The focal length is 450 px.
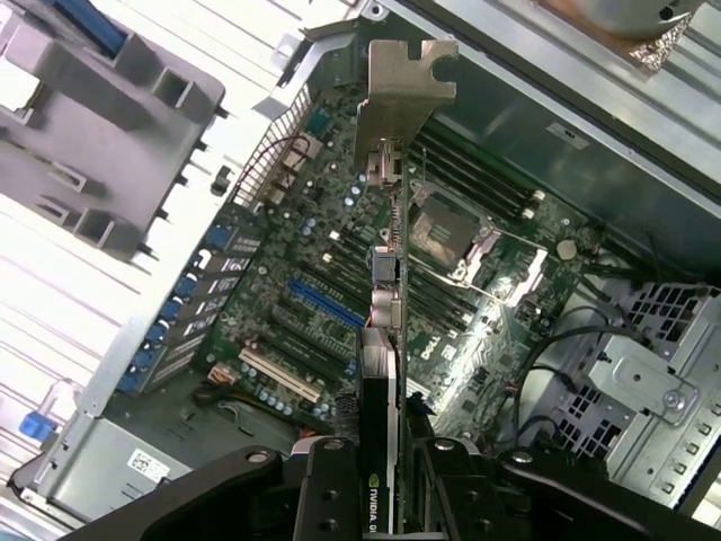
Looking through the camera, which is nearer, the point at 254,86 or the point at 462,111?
the point at 462,111

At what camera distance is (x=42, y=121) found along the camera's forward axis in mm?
440

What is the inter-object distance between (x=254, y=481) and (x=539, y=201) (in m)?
0.389

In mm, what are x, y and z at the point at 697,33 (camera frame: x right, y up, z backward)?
(350, 250, -454)

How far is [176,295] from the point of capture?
320 mm

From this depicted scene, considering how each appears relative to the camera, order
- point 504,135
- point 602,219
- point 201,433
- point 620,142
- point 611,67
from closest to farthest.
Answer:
point 620,142 < point 201,433 < point 504,135 < point 602,219 < point 611,67

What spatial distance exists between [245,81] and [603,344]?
1.359 feet

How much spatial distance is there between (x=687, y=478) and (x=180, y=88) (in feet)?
1.828

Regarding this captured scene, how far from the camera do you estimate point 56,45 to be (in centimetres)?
30.7

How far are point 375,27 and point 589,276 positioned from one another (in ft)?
1.043

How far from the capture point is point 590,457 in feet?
1.237

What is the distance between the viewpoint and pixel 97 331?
45.7cm

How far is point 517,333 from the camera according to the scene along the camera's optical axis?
437 mm

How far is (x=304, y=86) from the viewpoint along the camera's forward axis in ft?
0.991

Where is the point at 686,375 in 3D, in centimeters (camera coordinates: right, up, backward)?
(26.7, -8.2, -35.8)

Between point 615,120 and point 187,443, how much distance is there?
36.5cm

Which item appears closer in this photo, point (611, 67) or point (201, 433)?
point (201, 433)

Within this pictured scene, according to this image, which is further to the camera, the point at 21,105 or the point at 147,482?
the point at 21,105

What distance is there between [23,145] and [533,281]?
20.09 inches

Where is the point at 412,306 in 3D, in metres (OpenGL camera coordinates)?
(0.052, -0.030, -0.435)

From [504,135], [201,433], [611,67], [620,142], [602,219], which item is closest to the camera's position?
[620,142]

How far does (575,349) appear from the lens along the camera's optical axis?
45.0 cm

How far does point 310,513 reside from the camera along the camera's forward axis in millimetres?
85
